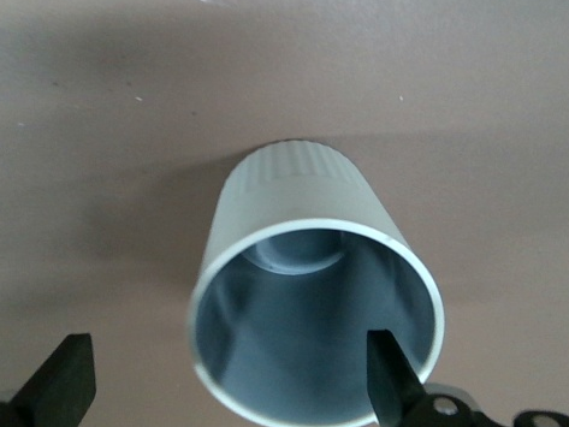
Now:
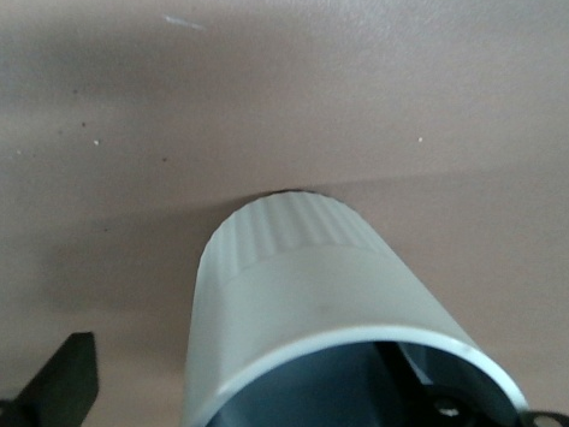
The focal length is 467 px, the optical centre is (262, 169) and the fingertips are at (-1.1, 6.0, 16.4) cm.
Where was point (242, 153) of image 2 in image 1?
[256, 108]
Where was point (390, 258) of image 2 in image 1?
[360, 187]
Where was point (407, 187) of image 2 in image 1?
[391, 138]
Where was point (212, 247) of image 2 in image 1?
[231, 183]
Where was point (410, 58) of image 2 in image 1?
[393, 32]
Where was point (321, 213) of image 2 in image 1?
[314, 156]
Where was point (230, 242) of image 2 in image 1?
[240, 176]
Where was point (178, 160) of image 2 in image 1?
[204, 114]
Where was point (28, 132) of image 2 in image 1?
[84, 90]
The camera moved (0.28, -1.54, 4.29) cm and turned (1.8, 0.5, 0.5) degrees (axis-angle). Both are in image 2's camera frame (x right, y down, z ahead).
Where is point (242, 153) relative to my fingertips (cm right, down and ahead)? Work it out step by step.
Match in image 1: (256, 108)
Lens distortion: small
With the camera's turn undone = (256, 108) rotated by (-1.8, -0.5, -0.5) degrees = (251, 123)
Parallax in y = 123 - 153 = -30 px
Pixels from centre = 123 - 169 = -46 px
Depth = (focal length · move down - pixels from centre · move ahead) / parallax = (467 · (-1.54) - (-46) · 4.29) / (-30) = (-719.18 - (-197.34)) / (-30) = -521.84 / (-30) = 17.4 cm
Right of the camera = (x - centre x) · depth / focal length = (242 - 262) · 17.4 / 467 = -0.7 cm
Down from the camera = (y - centre y) · depth / focal length = (153 - 169) · 17.4 / 467 = -0.6 cm
From the fingertips = (right, down, depth) - fingertips = (-0.7, -0.6, 17.4) - (-1.1, 6.0, 16.4) = (0.4, -6.6, 1.0) cm
If I closed now, would that point be between the fingertips? no
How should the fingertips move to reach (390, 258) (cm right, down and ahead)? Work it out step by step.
Match in image 1: (360, 187)
Lens distortion: small
With the camera's turn undone = (360, 187) rotated by (-1.8, -0.5, -0.5) degrees = (356, 201)
Parallax in y = 201 - 258 = -57 px
Pixels from centre = 201 - 169 = 32 px
Depth = (focal length · move down - pixels from centre · move ahead) / parallax = (467 · (-1.54) - 32 · 4.29) / (-57) = (-719.18 - 137.28) / (-57) = -856.46 / (-57) = 15.0 cm
Right of the camera = (x - centre x) · depth / focal length = (390 - 262) · 15.0 / 467 = 4.1 cm
Down from the camera = (y - centre y) · depth / focal length = (258 - 169) · 15.0 / 467 = 2.9 cm
From the fingertips = (right, down, depth) - fingertips = (4.1, 2.9, 15.0) - (-1.1, 6.0, 16.4) = (5.2, -3.1, -1.4) cm
If I closed now, would that point be between the fingertips? no
